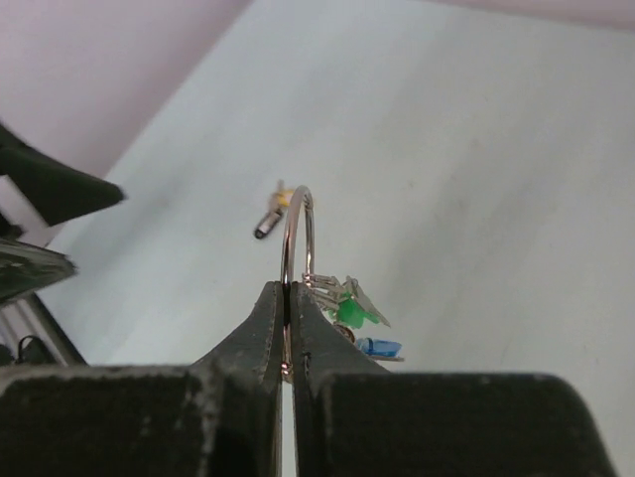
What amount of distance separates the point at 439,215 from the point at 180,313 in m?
0.342

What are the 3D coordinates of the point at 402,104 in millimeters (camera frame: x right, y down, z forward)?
(110, -174, 566)

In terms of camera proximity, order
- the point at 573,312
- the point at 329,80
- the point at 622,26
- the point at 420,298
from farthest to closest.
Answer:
the point at 329,80 → the point at 622,26 → the point at 420,298 → the point at 573,312

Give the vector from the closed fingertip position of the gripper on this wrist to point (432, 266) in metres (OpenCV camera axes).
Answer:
(0.130, 0.012, 0.311)

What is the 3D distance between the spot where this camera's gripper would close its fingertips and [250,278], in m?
0.389

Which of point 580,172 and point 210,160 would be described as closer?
point 580,172

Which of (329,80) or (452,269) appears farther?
(329,80)

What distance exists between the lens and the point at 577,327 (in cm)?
39.2

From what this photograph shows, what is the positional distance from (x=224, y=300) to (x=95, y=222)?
12.17 inches

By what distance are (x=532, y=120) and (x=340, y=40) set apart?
0.316 metres

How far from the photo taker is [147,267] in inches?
23.49

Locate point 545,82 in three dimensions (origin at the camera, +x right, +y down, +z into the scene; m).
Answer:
(0.262, -0.179, 0.508)

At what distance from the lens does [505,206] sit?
46.2 cm

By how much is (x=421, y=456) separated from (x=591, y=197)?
48.6 centimetres

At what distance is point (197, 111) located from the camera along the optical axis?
70.8 cm

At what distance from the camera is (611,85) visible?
479mm

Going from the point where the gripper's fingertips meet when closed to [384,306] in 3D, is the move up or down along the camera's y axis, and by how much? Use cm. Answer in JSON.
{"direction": "down", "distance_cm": 5.4}

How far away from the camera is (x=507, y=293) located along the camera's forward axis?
1.389 feet

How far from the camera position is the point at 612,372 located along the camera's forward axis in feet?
1.213

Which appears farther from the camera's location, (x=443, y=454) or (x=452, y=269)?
(x=452, y=269)

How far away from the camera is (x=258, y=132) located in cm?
63.6

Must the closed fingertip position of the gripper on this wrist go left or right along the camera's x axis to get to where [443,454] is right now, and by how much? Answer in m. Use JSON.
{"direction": "right", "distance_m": 0.019}

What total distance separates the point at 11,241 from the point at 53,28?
1.837ft

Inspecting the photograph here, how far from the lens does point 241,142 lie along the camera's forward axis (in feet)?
2.094

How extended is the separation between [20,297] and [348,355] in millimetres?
249

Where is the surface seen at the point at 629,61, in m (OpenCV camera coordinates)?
(0.338, -0.193, 0.484)

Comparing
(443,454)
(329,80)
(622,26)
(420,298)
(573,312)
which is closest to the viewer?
(443,454)
